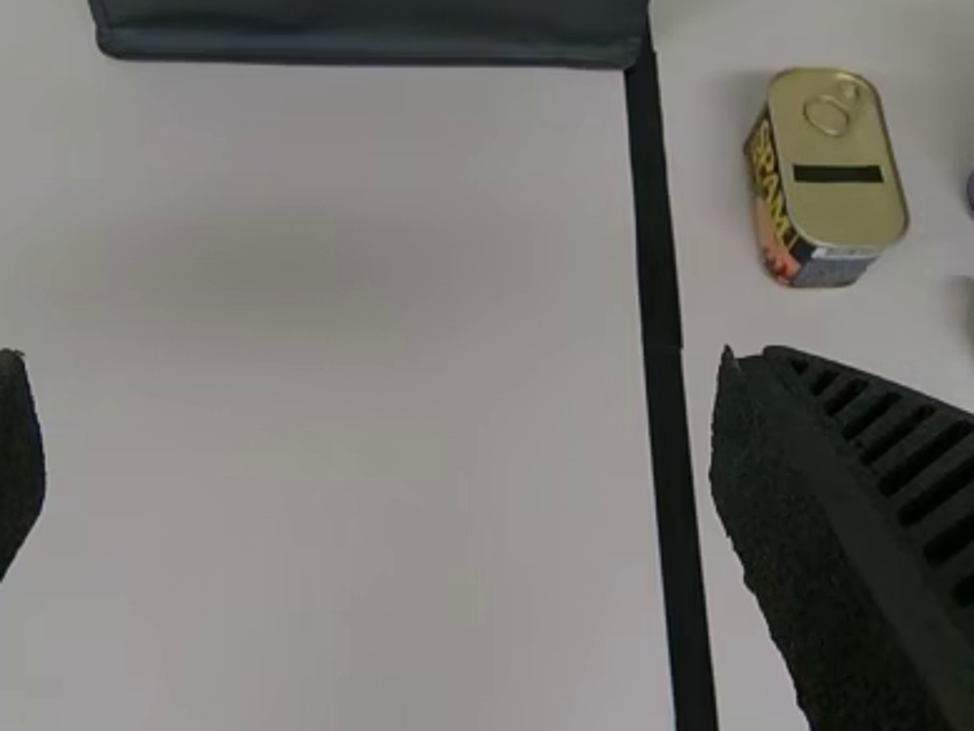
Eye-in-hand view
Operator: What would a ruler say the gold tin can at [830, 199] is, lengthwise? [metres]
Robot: 0.109
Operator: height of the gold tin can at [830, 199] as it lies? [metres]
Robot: 0.048
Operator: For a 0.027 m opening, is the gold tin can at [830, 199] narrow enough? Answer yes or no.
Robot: no
